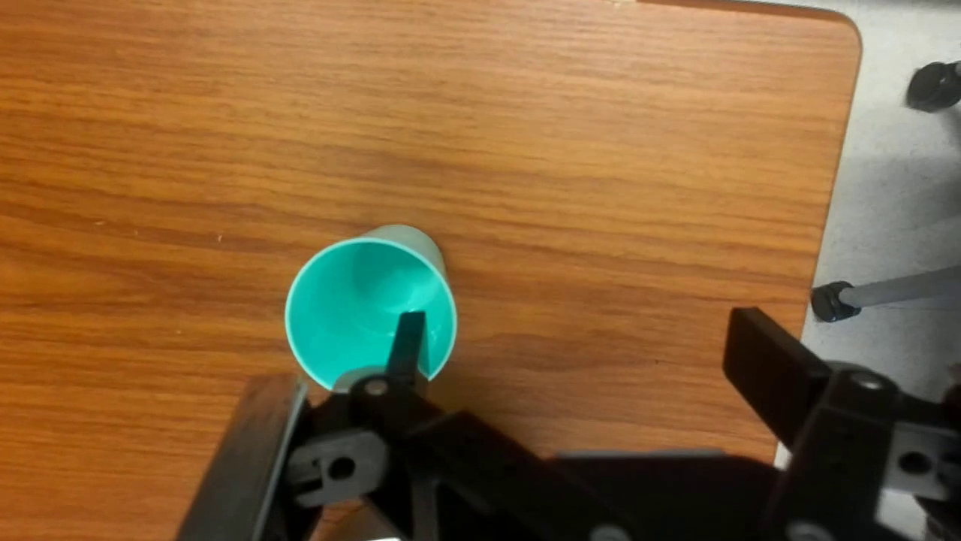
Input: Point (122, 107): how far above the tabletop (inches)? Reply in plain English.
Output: Point (122, 107) is 0.0 inches above the tabletop.
